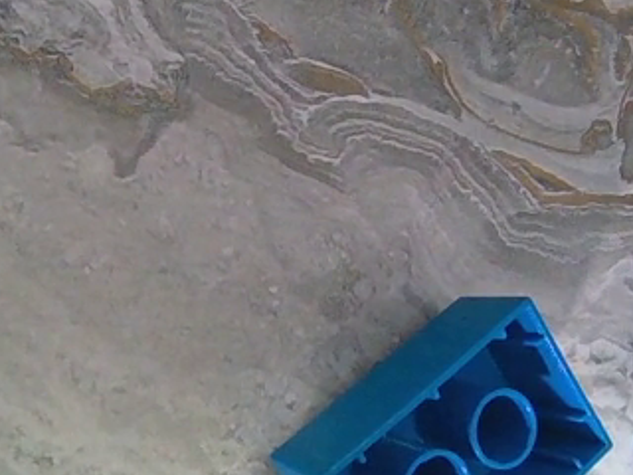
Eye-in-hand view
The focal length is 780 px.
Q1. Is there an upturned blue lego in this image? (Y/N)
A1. Y

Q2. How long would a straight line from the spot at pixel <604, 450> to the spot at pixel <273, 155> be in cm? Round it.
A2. 8

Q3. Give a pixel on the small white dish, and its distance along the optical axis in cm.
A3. can't see any small white dish

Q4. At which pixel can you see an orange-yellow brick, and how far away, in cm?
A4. not in view

